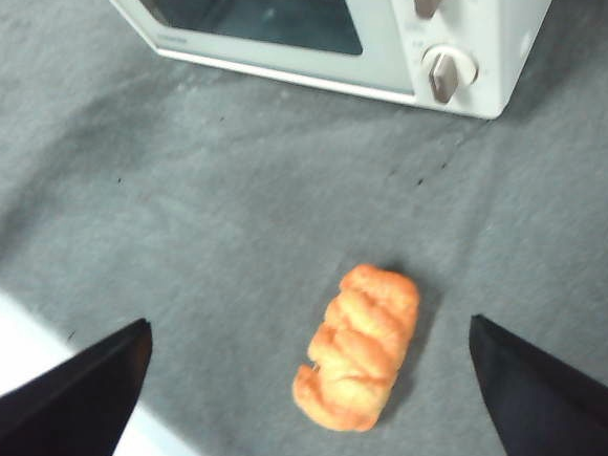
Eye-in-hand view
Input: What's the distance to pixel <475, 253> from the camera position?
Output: Approximately 0.331 m.
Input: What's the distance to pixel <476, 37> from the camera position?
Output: Approximately 0.273 m.
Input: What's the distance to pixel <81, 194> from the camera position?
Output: Approximately 0.496 m.
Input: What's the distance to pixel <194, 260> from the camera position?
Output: Approximately 0.413 m.
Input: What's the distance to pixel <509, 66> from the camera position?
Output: Approximately 0.304 m.
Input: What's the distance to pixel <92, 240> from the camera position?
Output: Approximately 0.465 m.
